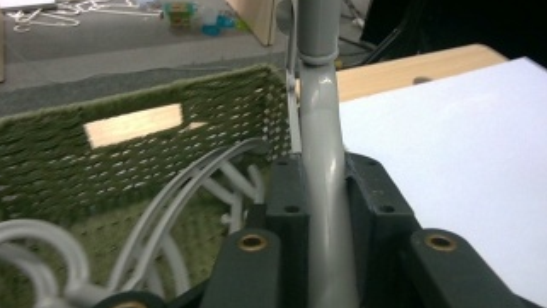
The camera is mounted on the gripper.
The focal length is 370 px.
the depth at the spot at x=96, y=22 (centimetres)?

Approx. 194.4cm.

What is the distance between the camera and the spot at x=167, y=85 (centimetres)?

Approx. 32.1cm.

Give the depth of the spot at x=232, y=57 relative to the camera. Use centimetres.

Approx. 184.5cm.

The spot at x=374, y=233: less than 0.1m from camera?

Yes.

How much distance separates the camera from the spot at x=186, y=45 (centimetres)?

Approx. 187.6cm.

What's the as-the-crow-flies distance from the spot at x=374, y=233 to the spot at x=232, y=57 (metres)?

Approx. 1.850m.

